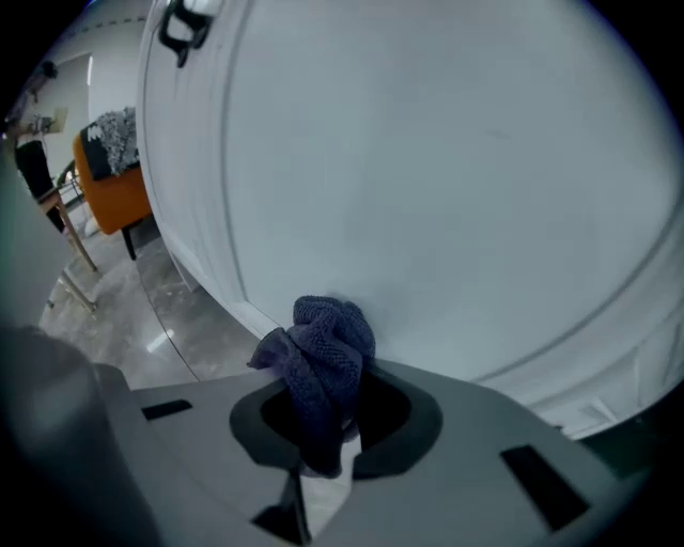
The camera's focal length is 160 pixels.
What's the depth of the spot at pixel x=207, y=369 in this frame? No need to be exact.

28 centimetres

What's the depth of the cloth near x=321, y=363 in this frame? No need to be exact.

8 centimetres

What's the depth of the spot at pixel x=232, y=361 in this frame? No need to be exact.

31 centimetres

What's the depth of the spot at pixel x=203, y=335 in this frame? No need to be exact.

32 centimetres

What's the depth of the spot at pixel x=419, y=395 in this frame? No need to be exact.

6 centimetres

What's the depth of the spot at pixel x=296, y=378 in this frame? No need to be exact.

7 centimetres

